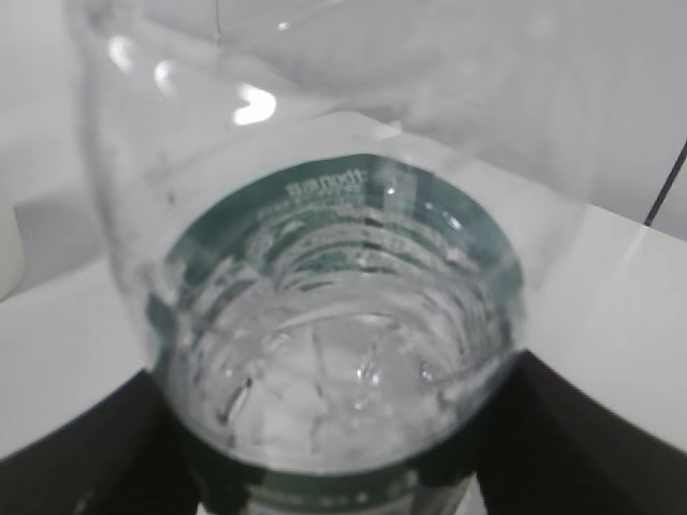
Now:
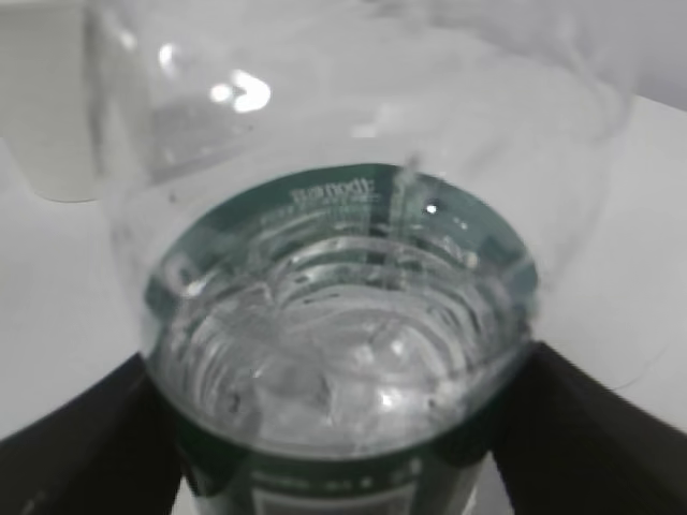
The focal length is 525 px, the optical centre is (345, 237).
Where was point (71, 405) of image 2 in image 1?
on the gripper
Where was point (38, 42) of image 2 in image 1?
out of view
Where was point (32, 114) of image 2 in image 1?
out of view
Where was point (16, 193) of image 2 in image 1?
out of view
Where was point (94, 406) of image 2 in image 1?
on the gripper
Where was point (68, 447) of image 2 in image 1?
on the gripper
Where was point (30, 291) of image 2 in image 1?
out of view
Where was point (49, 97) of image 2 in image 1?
out of view
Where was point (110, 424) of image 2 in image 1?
on the gripper
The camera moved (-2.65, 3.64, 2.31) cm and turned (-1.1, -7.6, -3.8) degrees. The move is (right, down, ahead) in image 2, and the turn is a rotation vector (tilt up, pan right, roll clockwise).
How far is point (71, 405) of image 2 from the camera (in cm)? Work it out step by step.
In image 1: it moves with the camera, so can't triangulate
Depth ≈ 8.2 cm
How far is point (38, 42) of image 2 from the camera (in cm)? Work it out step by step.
In image 1: out of view, so can't triangulate
Depth ≈ 17.8 cm
